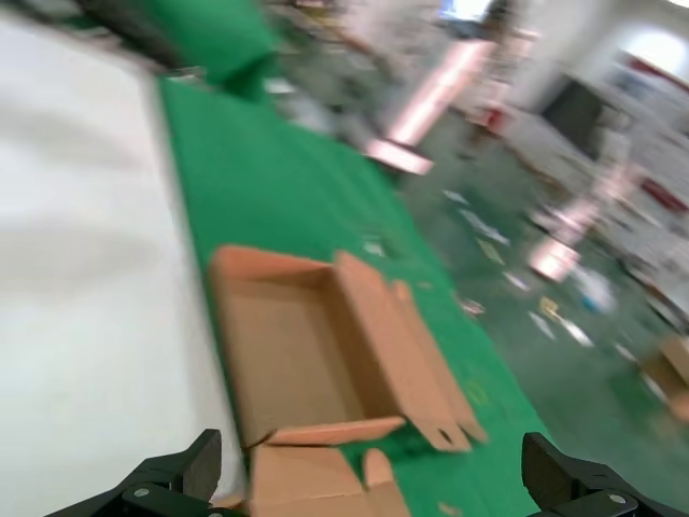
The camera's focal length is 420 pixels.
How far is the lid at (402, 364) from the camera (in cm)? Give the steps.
Physical span: about 32.2 cm
Endpoints: (343, 252), (449, 451)
Apparent span = sqrt((449 - 343)^2 + (451 - 252)^2) = 225 px
Distance from the camera = focal length * physical span / apparent span = 420 * 32.2 / 225 = 60.1 cm
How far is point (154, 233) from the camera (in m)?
0.527
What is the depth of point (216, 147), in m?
0.767
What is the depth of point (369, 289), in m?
0.684
